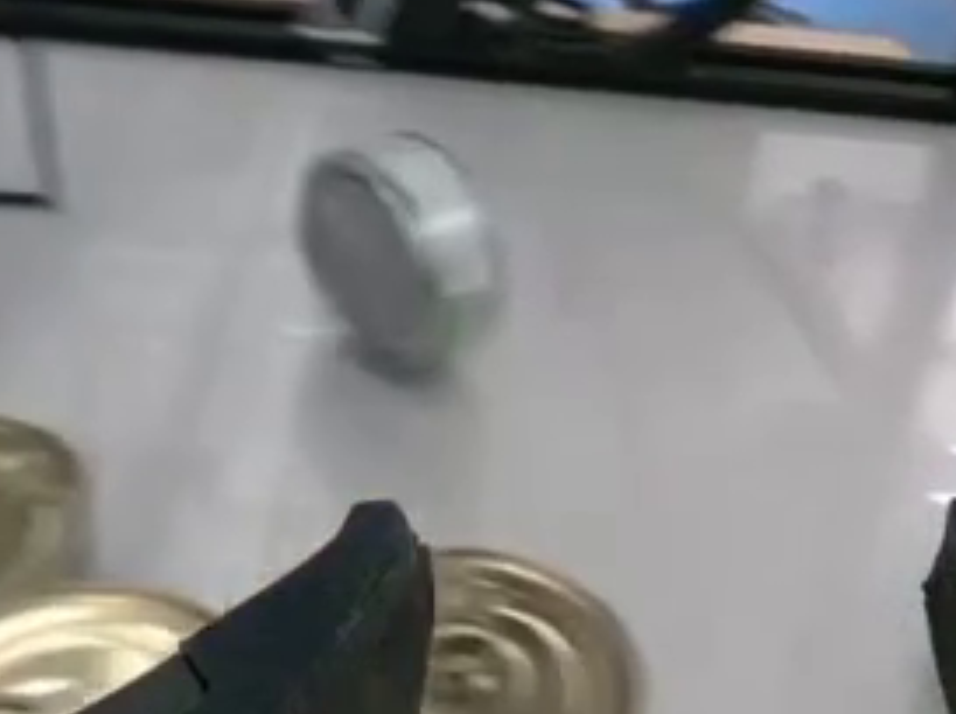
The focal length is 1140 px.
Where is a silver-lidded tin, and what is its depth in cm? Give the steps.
Pixel: (393, 229)
Edges: (350, 150), (454, 356)
Span in the image = √((454 - 350)² + (356 - 150)²) = 231 px
Real span ≈ 8.2 cm
Distance = focal length × real span / span in the image = 1140 × 8.2 / 231 = 40.5 cm
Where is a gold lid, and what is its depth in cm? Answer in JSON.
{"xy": [57, 652], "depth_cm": 25.7}
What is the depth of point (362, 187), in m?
0.398
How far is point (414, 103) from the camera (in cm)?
67.6
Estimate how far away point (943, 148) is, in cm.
71.5
